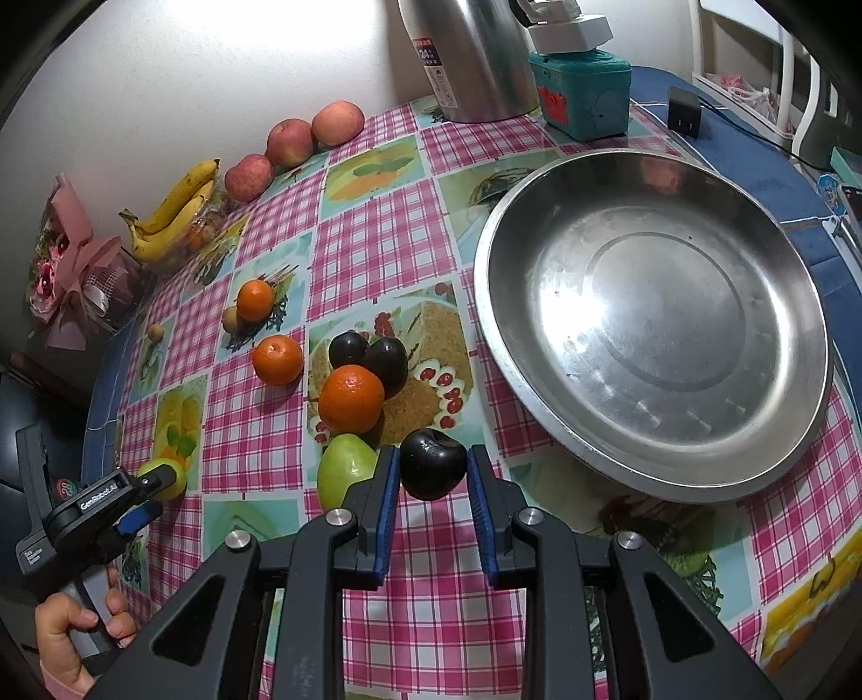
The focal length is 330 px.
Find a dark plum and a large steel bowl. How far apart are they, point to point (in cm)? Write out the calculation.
Dark plum: at (432, 464), depth ~ 11.6 cm
Large steel bowl: at (655, 473), depth ~ 11.0 cm
Gap in the image plane ~ 9.3 cm
Depth gap = 11.6 - 11.0 = 0.6 cm
Total distance = sqrt(gap in the image plane**2 + depth gap**2) = sqrt(9.3**2 + 0.6**2) = 9.3 cm
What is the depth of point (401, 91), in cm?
35.9
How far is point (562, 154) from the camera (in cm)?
23.2
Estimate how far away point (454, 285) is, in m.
0.210
